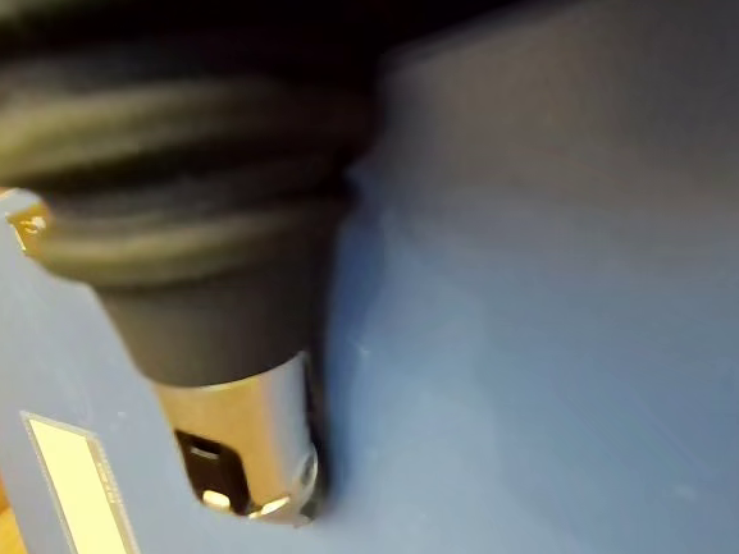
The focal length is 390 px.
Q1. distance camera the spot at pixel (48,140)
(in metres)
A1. 0.103m

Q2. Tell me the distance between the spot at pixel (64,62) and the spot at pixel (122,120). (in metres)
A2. 0.018m

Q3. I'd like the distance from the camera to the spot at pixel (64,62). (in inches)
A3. 3.8in

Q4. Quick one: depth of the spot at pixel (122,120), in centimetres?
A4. 10.1cm

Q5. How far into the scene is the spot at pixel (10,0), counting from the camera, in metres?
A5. 0.092m

